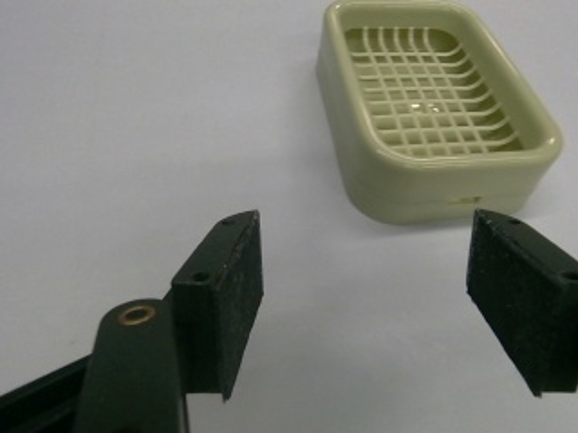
**is the soap dish at (434, 103) further away than 4 inches from cam**
yes

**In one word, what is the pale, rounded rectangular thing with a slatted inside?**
Dish

**Give me the depth of the spot at pixel (147, 56).**
8.7 inches

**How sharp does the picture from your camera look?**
Slightly soft and grainy

**How far away does the spot at pixel (168, 323) sit from the point where this was shot?**
2.5 inches

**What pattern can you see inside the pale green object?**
It has a grid of crossing bars with openings between them.

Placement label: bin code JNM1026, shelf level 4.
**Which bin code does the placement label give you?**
The bin code on the label is JNM1026.

